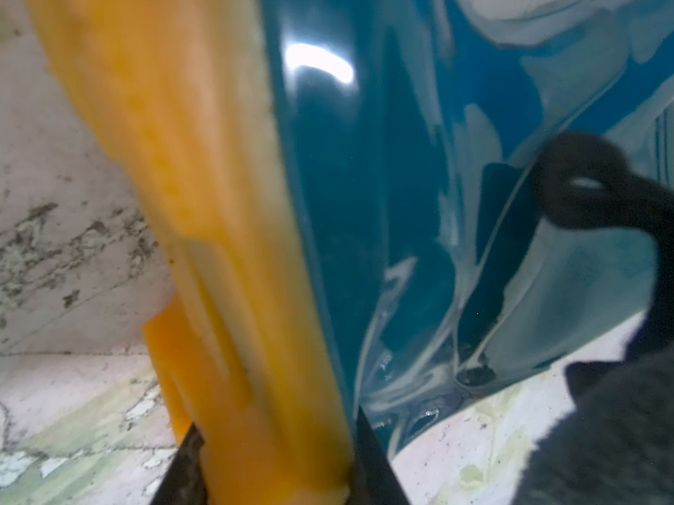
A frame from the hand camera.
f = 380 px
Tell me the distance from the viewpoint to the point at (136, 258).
Close to 0.099 metres.

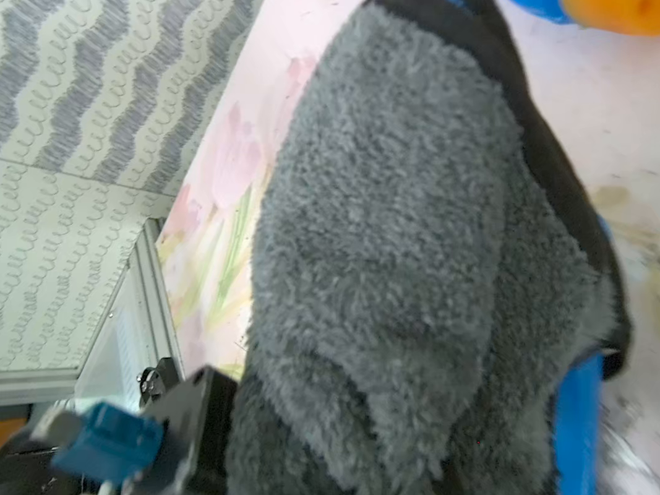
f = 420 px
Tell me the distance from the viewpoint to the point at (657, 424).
Close to 0.143 metres.

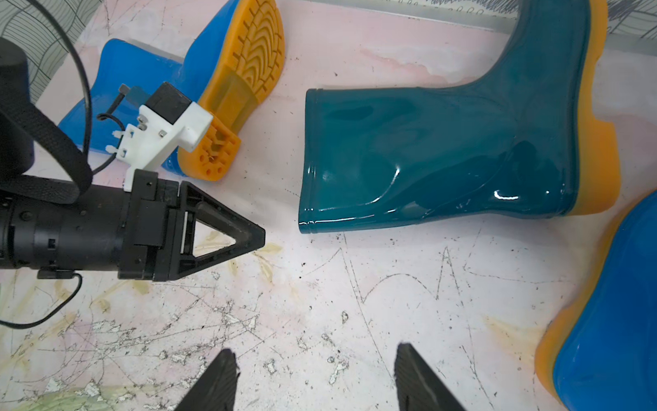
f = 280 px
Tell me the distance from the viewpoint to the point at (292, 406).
Close to 0.268 metres.

